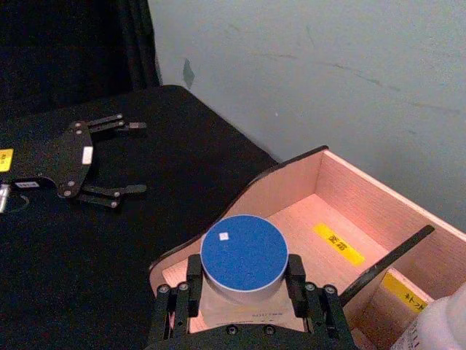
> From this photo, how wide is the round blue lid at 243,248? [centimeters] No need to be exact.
About 4 cm
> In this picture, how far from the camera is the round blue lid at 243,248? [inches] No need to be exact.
About 6 in
